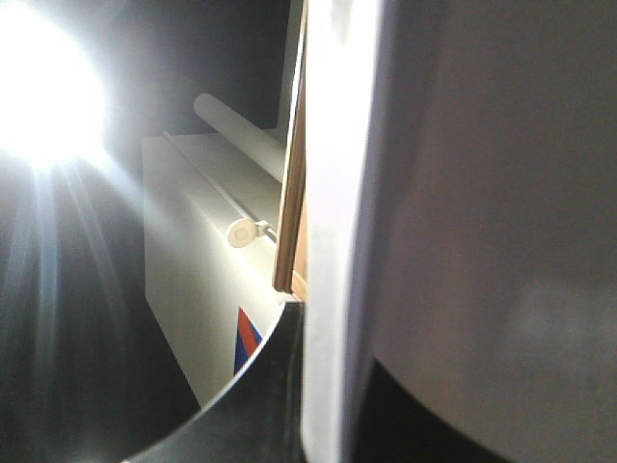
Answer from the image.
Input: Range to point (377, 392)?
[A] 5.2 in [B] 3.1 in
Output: [B]
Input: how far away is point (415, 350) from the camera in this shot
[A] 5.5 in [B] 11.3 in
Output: [A]
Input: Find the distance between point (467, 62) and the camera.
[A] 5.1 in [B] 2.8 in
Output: [A]
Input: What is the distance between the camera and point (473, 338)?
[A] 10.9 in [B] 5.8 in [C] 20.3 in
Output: [B]
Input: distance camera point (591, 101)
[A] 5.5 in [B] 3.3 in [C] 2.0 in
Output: [A]
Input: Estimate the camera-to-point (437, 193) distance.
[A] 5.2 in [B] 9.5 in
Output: [A]
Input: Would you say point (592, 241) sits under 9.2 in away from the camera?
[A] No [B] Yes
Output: [B]
